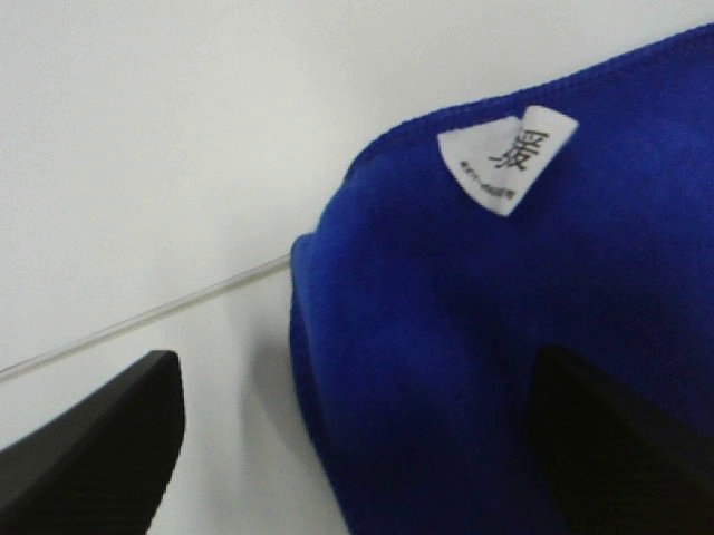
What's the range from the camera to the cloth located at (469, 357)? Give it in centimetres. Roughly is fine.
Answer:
13cm
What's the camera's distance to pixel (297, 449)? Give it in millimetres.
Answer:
157mm
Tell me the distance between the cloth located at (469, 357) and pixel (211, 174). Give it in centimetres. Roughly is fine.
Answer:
11cm
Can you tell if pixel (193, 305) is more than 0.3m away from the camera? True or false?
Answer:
false
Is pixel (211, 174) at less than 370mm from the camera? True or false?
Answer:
true
